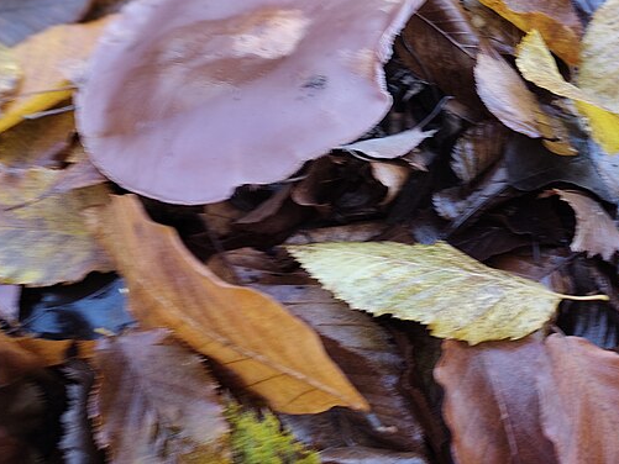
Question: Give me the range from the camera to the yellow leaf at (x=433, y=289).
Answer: The distance from the camera to the yellow leaf at (x=433, y=289) comes out to 25.4 cm.

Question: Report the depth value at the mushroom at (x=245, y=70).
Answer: Seen from the camera, the mushroom at (x=245, y=70) lies at a depth of 27.2 cm.

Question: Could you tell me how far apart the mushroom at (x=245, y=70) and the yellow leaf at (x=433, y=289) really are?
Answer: The direct distance between the mushroom at (x=245, y=70) and the yellow leaf at (x=433, y=289) works out to 7.0 cm.

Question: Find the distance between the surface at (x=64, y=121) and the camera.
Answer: Seen from the camera, the surface at (x=64, y=121) lies at a depth of 31.3 cm.

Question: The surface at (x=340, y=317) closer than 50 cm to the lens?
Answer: yes

